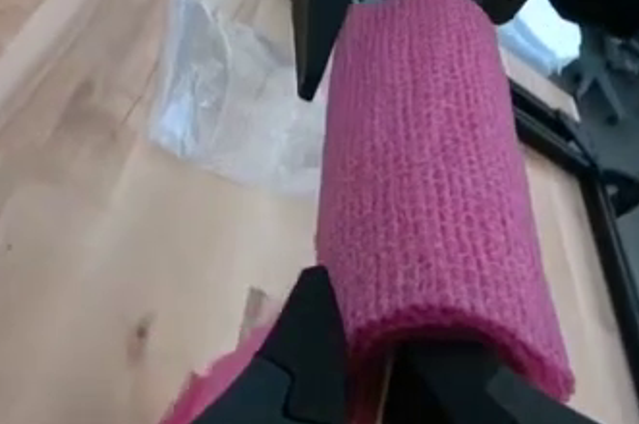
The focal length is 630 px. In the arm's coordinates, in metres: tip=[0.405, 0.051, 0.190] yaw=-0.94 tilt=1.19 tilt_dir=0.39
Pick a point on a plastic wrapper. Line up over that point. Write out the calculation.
Plastic wrapper: pixel (234, 122)
Spot straight below the gripper: (360, 303)
Gap right in the image ≈ 0.043 m (as if seen from straight overhead; perspective puts the point's pixel left of the landing spot)
Gap up in the image ≈ 0.266 m
Image right, in the arm's axes = (cos(yaw), sin(yaw)) = (cos(-0.94), sin(-0.94)) = (0.590, -0.808)
Image up, in the arm's axes = (-sin(yaw), cos(yaw)) = (0.808, 0.590)
Move = gap right × image right + gap up × image up = 0.043 × (0.590, -0.808) + 0.266 × (0.808, 0.590) = (0.240, 0.122) m
Goal = tip + move = (0.405, 0.051) + (0.240, 0.122) = (0.645, 0.173) m
Length of the move = √(0.240² + 0.122²) = 0.269 m
Lined up before moving (within 0.02 m)? 0.269 ≥ 0.02, so no
